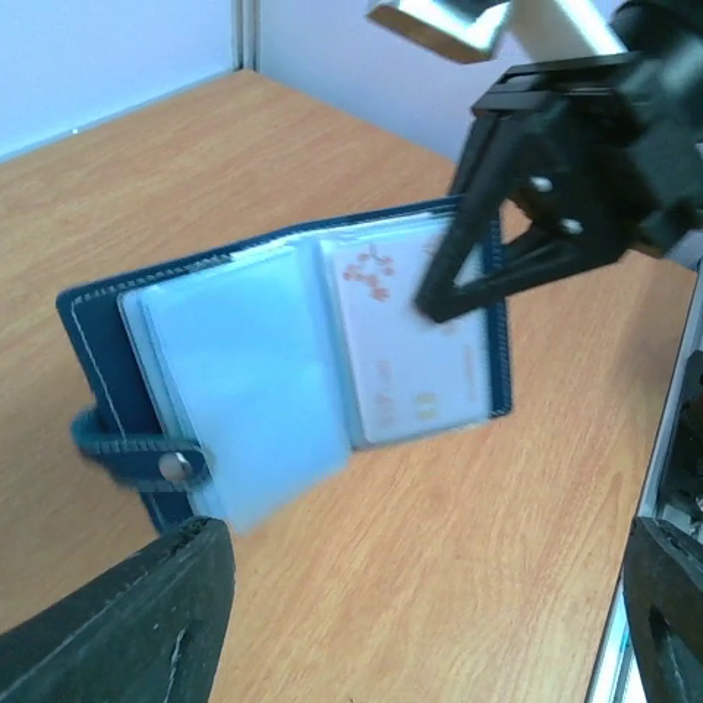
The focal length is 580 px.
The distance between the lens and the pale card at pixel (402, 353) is 9.2 in.
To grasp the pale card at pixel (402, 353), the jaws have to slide left.
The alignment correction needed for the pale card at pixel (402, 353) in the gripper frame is 0.5 in left and 1.3 in down.
